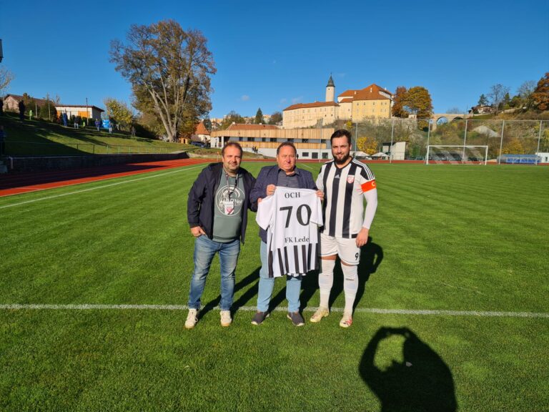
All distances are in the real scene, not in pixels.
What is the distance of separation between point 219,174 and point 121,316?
6.14 feet

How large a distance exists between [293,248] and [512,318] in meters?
2.58

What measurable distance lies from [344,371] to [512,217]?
342 inches

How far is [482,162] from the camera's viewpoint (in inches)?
1738

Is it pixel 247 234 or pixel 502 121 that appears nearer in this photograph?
pixel 247 234

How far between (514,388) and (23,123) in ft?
130

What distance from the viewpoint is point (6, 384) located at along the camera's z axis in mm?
2475

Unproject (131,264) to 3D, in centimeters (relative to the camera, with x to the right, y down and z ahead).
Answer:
(-221, 90, 508)

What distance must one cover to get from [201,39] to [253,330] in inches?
2025

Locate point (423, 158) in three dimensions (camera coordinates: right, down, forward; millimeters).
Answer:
(21985, -7012, 48281)

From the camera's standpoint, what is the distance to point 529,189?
14836mm

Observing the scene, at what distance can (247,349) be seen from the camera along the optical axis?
9.85 feet

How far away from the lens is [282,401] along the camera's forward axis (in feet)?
7.81

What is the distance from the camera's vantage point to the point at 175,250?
5.86 m

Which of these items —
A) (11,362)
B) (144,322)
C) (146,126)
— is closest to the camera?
(11,362)

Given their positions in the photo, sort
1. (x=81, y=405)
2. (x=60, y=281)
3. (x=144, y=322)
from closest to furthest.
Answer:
1. (x=81, y=405)
2. (x=144, y=322)
3. (x=60, y=281)

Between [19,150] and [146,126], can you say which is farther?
[146,126]

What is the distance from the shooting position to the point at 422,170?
2859 centimetres

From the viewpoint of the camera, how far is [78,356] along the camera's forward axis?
282cm

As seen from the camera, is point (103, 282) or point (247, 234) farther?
point (247, 234)

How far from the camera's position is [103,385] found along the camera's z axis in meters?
2.48

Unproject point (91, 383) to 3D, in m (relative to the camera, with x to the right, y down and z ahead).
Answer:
(-1.40, 1.36, 2.50)

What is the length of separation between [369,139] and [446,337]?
57467 millimetres
